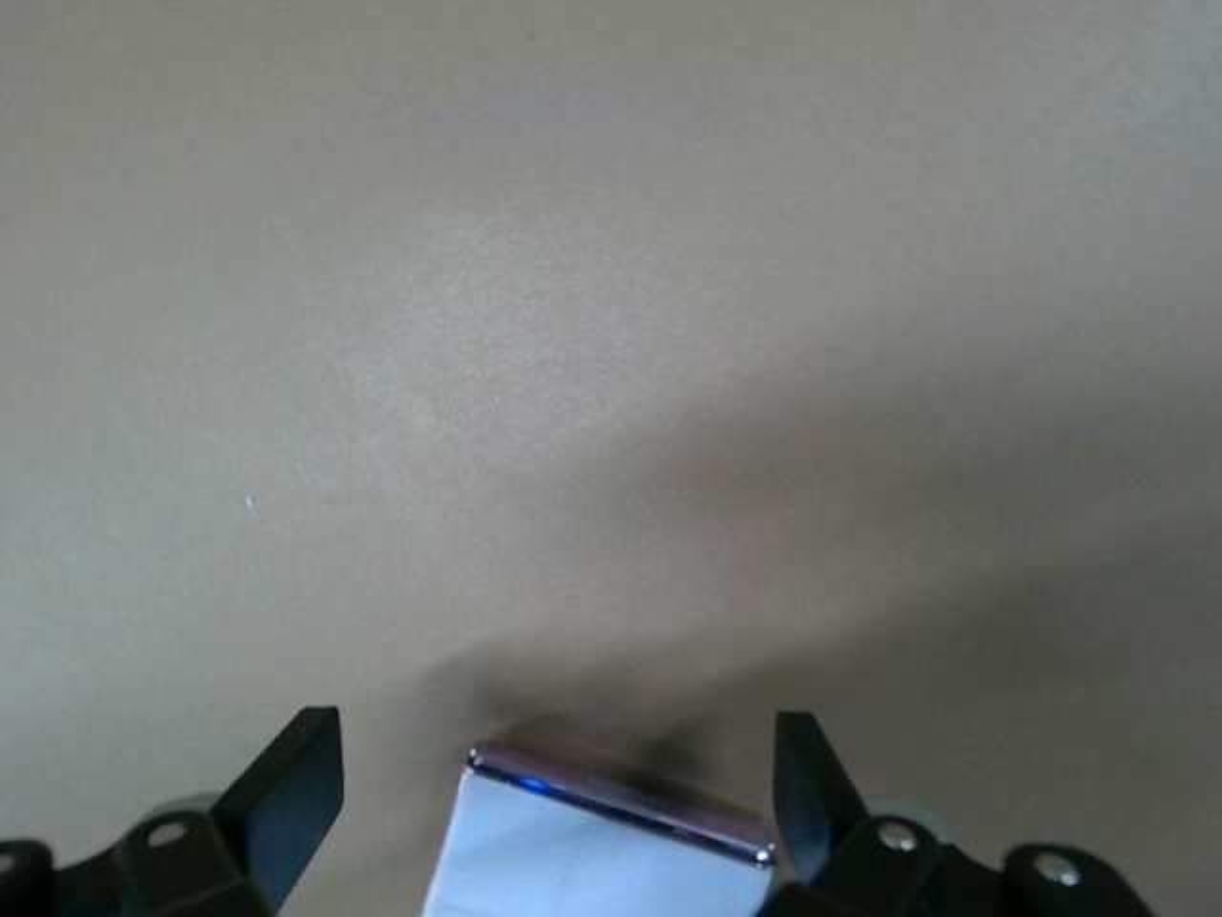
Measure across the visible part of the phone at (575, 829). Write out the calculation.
Physical span: about 7.4 cm
Edges: (447, 829), (764, 829)
Span in the image = 764 - 447 = 317 px
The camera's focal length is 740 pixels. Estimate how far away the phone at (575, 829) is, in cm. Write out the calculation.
Distance from the camera = focal length * physical span / span in the image = 740 * 7.4 / 317 = 17.3 cm
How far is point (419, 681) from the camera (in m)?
0.186
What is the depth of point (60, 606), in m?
0.198
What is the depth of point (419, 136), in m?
0.179
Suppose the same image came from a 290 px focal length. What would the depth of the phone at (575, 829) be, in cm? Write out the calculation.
Distance from the camera = focal length * physical span / span in the image = 290 * 7.4 / 317 = 6.8 cm
